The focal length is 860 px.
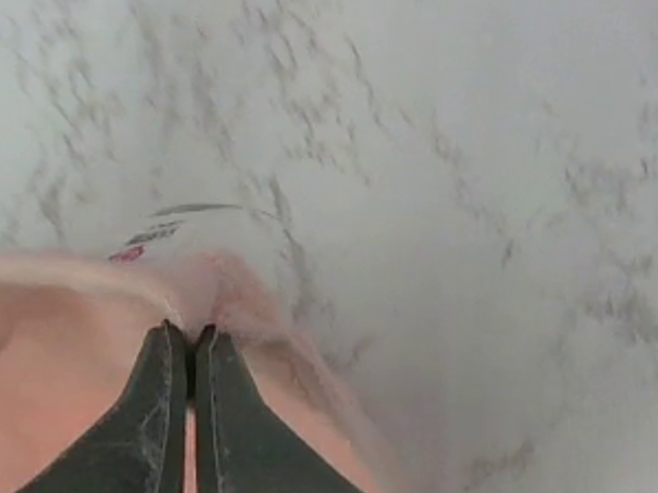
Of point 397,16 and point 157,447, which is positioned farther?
point 397,16

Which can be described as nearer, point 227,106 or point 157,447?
point 157,447

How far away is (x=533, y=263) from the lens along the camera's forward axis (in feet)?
1.48

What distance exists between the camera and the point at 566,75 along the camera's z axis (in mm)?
484

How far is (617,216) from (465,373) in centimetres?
10.9

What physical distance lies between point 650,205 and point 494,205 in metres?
0.07

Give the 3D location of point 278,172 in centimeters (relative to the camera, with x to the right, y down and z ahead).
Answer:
(-3.0, -4.3, 50.0)

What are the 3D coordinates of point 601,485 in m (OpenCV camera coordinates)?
(0.121, 0.108, 0.410)

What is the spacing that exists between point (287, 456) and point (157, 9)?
0.52 meters

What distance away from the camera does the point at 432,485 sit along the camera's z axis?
1.391ft

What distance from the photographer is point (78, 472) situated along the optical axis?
84 mm

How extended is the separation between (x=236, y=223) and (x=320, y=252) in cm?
5.3

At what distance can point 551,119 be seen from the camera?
0.48m

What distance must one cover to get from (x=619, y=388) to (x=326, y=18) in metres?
0.27

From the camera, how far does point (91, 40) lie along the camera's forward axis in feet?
1.86

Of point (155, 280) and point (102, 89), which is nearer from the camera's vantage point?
point (155, 280)

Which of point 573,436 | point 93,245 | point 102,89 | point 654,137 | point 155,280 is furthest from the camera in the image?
point 102,89

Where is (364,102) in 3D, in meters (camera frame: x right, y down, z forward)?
(0.019, -0.083, 0.504)

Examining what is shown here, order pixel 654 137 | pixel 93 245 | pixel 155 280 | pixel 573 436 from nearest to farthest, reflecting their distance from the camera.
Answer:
pixel 155 280, pixel 573 436, pixel 654 137, pixel 93 245

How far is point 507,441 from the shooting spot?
425 millimetres

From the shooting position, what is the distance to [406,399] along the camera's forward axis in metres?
0.44

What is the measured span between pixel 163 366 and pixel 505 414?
0.33 metres

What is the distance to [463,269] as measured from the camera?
1.501 ft
